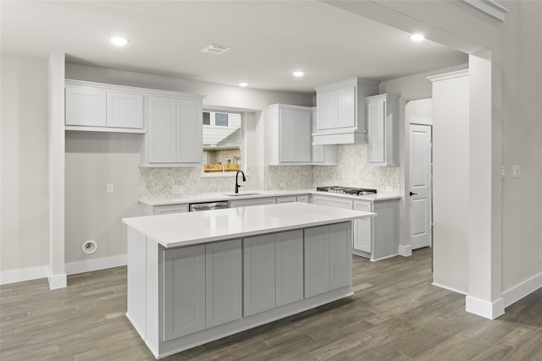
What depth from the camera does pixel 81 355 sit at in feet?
8.68

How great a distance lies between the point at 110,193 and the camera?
16.0 ft

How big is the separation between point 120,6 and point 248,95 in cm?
332

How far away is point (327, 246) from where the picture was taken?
3467mm

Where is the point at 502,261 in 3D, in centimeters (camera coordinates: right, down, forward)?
(213, 75, 341)

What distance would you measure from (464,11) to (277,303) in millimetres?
2824

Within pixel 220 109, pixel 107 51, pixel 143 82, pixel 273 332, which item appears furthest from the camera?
pixel 220 109

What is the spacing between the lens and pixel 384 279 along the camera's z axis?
4344mm

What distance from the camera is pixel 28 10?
118 inches

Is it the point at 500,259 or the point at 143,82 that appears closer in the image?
the point at 500,259

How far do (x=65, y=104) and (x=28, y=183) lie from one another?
3.43 ft

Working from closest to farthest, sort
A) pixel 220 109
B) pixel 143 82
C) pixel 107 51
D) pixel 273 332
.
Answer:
1. pixel 273 332
2. pixel 107 51
3. pixel 143 82
4. pixel 220 109

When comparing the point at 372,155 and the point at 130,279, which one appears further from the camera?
the point at 372,155

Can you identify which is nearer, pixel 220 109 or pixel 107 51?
pixel 107 51

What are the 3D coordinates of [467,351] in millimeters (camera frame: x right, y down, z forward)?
(1427, 1240, 2691)

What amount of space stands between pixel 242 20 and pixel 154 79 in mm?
2388

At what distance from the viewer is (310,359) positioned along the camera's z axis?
8.44 ft

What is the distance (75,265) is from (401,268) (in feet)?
13.6

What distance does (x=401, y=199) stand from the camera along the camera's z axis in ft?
17.9

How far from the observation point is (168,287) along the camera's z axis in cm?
256

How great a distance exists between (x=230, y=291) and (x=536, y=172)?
336 cm

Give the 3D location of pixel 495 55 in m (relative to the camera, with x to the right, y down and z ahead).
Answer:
(1.96, -1.09, 3.24)

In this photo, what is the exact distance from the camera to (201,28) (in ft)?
11.2
